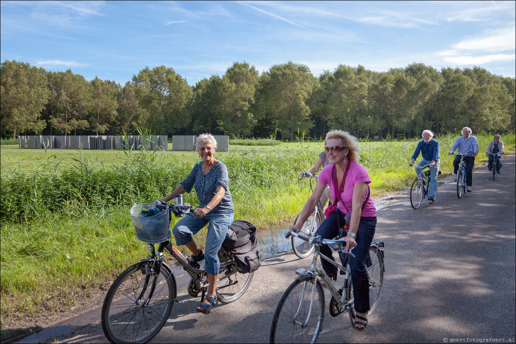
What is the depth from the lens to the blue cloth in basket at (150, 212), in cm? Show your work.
Edge pixels: (139, 216), (159, 209)
True size parallel to the image plane ≈ 18.8 cm
Size in pixels = √((159 - 139)² + (216 - 209)²) = 21 px
Focal length ≈ 330 px
Depth = focal length · true size / size in pixels = 330 · 18.8 / 21 = 295.4 cm
